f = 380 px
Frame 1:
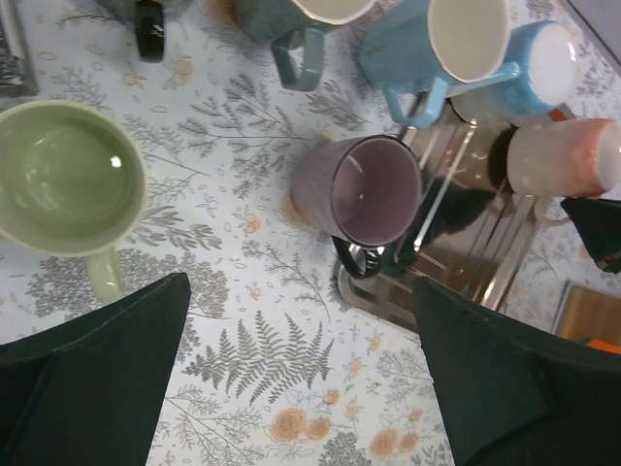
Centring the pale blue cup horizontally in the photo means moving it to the left.
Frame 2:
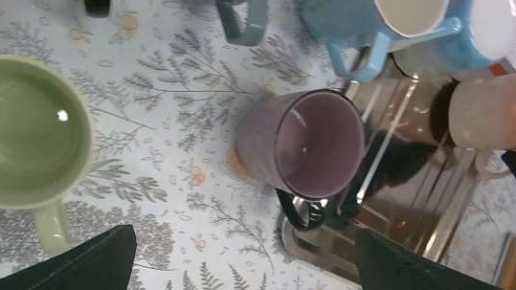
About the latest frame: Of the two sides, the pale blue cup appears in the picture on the right.
